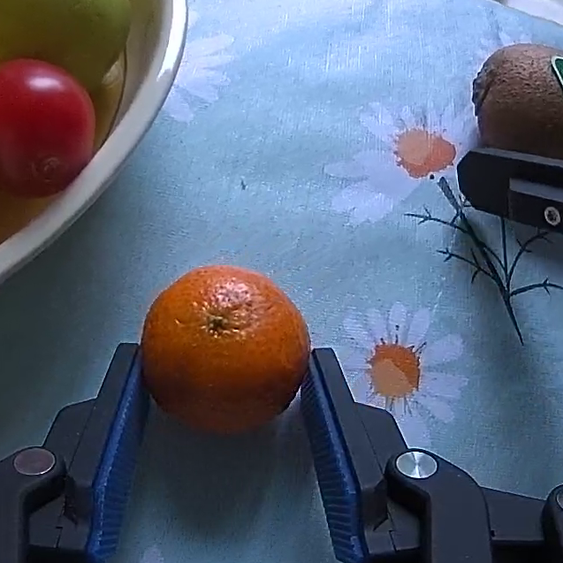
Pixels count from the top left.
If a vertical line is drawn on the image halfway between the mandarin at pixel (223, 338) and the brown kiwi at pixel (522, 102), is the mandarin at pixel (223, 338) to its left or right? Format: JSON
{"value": "left"}
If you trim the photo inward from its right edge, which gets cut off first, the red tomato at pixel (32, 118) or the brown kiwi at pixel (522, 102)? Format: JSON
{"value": "the brown kiwi"}
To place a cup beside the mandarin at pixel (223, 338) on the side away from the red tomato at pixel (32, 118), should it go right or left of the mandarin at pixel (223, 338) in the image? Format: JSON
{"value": "right"}
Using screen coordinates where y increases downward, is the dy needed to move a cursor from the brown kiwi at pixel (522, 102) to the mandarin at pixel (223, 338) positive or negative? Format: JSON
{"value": "positive"}
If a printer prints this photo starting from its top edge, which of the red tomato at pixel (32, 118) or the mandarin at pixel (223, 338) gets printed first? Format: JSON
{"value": "the red tomato"}
